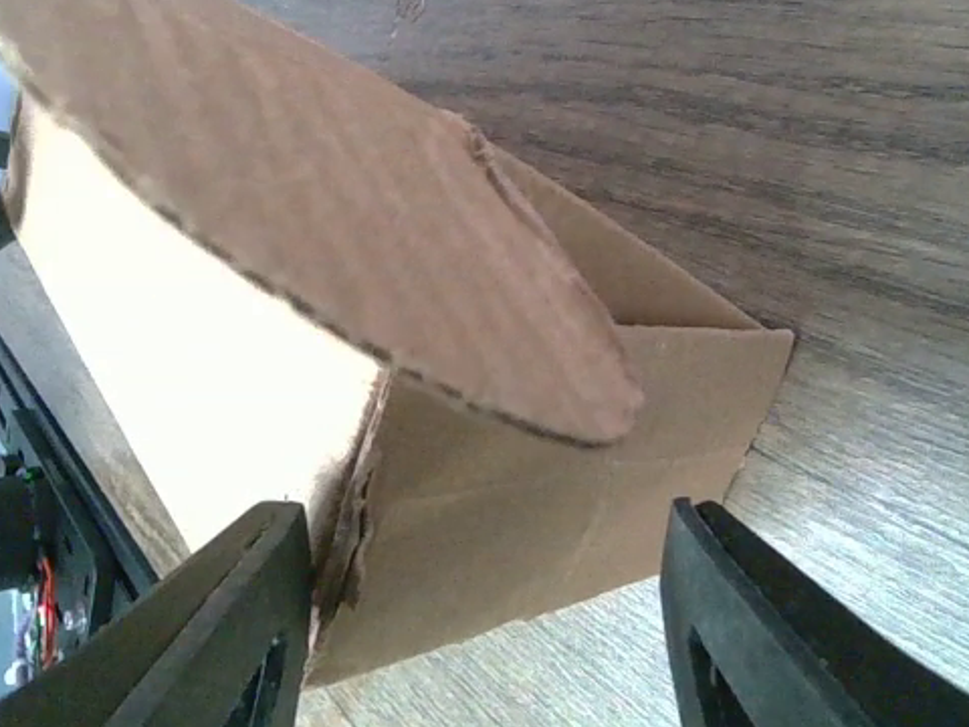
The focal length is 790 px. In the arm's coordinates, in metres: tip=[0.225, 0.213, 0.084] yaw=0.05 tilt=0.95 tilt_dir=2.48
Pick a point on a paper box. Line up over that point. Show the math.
Paper box: pixel (515, 475)
Where the gripper would land: (780, 483)
Error right in the picture ≈ -0.004 m
Error up in the picture ≈ 0.007 m
Picture right, in the arm's axes = (cos(yaw), sin(yaw)) = (cos(0.05), sin(0.05)) = (0.999, 0.050)
Picture up, in the arm's axes = (-sin(yaw), cos(yaw)) = (-0.050, 0.999)
Move = error right × picture right + error up × picture up = -0.004 × (0.999, 0.050) + 0.007 × (-0.050, 0.999) = (-0.004, 0.007) m
Target = tip + move = (0.225, 0.213) + (-0.004, 0.007) = (0.221, 0.220) m
Length of the move = √((-0.004)² + 0.007²) = 0.008 m
Lined up to begin with (within 0.02 m)? 0.008 < 0.02, so yes
